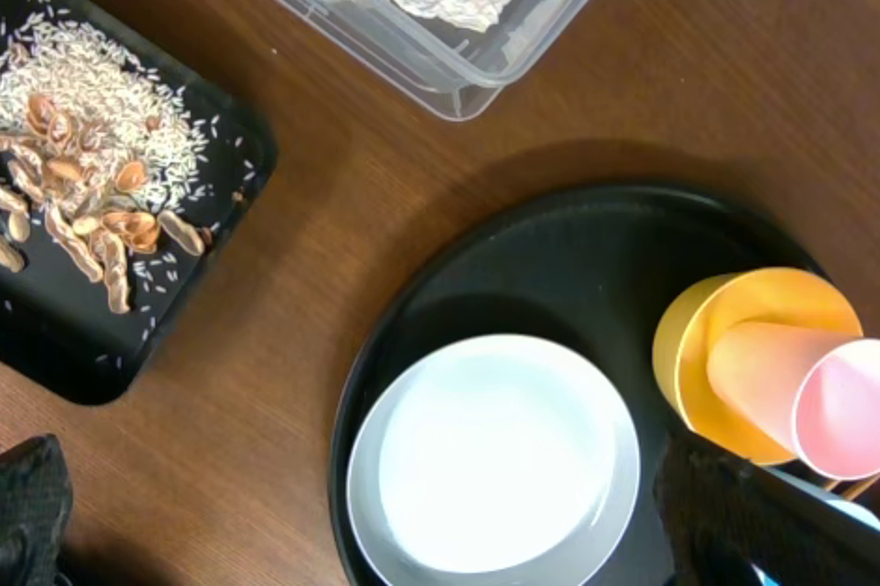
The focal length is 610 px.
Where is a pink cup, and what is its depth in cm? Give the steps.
Pixel: (824, 387)
Endpoints: (805, 461), (824, 333)
Size in pixels = sqrt((824 - 805)^2 + (461 - 333)^2) = 129 px
Real size: about 6.8 cm
Distance from the camera = focal length * real size / size in pixels = 610 * 6.8 / 129 = 32.2 cm
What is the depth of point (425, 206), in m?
0.374
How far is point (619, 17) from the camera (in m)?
0.377
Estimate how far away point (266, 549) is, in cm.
38.4
